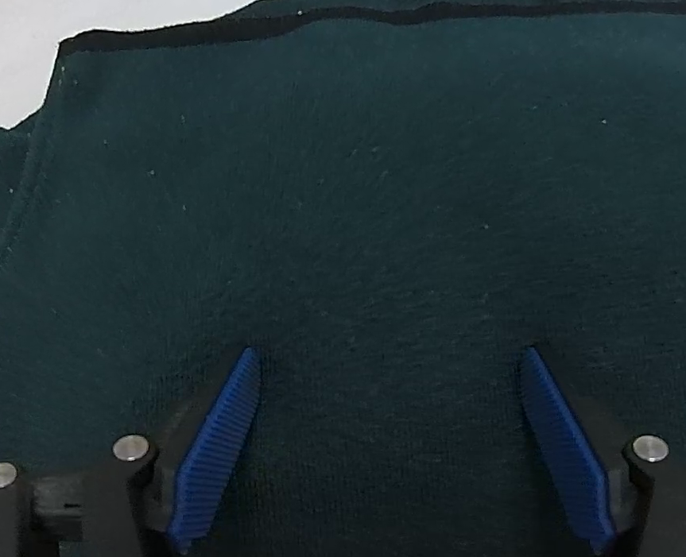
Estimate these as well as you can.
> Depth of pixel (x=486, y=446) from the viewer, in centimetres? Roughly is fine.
Its depth is about 10 centimetres.
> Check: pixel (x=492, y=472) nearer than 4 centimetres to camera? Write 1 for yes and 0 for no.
0
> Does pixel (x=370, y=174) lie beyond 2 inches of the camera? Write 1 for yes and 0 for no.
1
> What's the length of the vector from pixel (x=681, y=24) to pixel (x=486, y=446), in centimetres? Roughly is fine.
I'd say 19 centimetres.
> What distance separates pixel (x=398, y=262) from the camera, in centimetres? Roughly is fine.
Roughly 12 centimetres from the viewpoint.
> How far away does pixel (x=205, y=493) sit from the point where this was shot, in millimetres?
78 millimetres from the camera.
